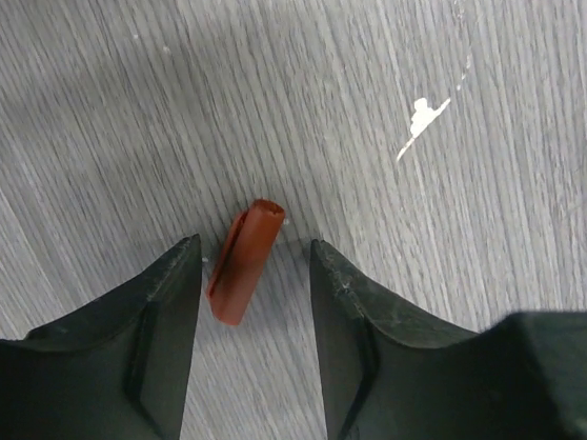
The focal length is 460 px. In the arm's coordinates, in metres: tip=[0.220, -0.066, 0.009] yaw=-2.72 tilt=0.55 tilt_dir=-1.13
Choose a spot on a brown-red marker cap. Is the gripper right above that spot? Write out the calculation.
Brown-red marker cap: pixel (255, 227)
Going straight down, the gripper lands at: (254, 247)
Gap right in the picture ≈ 0.001 m
Gap up in the picture ≈ 0.009 m
Picture right, in the arm's axes = (cos(yaw), sin(yaw)) = (cos(-2.72), sin(-2.72)) = (-0.912, -0.409)
Picture up, in the arm's axes = (-sin(yaw), cos(yaw)) = (0.409, -0.912)
Move = gap right × picture right + gap up × picture up = 0.001 × (-0.912, -0.409) + 0.009 × (0.409, -0.912) = (0.003, -0.009) m
Goal = tip + move = (0.220, -0.066) + (0.003, -0.009) = (0.223, -0.075) m
Length of the move = √(0.003² + (-0.009)²) = 0.009 m
Lined up (within 0.02 m)? 0.009 < 0.02, so yes
